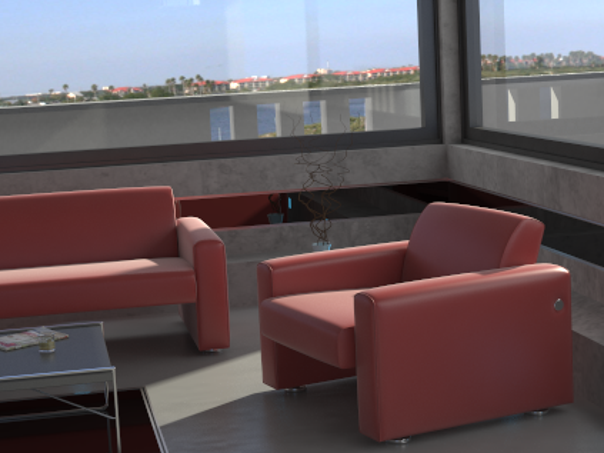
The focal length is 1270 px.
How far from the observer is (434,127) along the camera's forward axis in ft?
29.6

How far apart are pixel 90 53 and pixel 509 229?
149 inches

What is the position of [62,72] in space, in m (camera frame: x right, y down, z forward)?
(-1.62, -1.04, 8.49)

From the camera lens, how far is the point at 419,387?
5404 millimetres

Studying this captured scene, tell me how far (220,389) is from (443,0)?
12.0 ft

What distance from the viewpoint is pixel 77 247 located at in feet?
25.0

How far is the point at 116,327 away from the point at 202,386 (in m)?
1.63

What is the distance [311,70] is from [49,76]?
1.82 metres

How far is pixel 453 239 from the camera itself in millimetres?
6117

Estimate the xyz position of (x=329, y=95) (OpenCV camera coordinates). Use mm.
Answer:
(189, -923, 8888)

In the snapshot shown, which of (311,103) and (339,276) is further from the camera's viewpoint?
(311,103)

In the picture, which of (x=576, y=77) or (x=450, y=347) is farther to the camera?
(x=576, y=77)

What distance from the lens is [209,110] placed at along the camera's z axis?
28.6 feet

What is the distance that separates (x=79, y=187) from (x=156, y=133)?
0.66 meters

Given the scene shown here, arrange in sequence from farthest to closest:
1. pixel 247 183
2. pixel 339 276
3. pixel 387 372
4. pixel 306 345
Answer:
1. pixel 247 183
2. pixel 339 276
3. pixel 306 345
4. pixel 387 372

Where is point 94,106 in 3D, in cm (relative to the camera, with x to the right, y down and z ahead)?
(-141, -82, 856)

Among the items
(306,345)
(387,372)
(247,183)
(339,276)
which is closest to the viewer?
(387,372)

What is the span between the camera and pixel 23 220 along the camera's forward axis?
7592 mm

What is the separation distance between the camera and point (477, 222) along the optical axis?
6025 millimetres

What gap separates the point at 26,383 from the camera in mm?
5113

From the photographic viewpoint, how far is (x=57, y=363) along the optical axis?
5369 millimetres

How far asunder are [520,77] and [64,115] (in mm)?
3030
